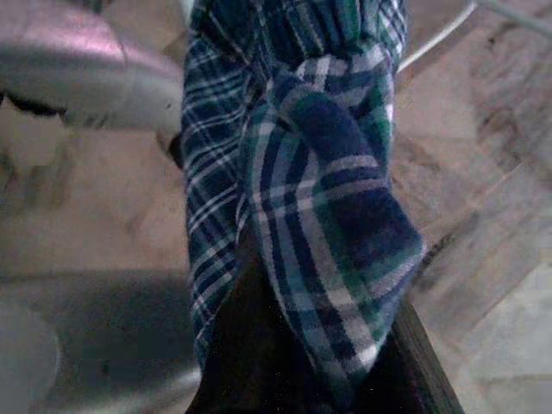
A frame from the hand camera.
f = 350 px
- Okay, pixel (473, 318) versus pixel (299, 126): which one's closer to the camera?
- Pixel (299, 126)
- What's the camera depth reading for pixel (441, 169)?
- About 0.779 metres
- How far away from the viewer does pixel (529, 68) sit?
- About 0.812 metres
